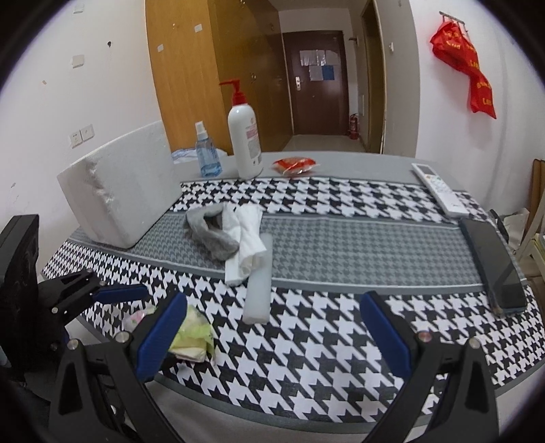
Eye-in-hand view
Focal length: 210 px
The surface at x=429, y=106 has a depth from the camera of 79.1 centimeters.
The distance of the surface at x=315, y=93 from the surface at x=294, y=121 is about 67.5 centimeters.
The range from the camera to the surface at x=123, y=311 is 18.4 centimeters.
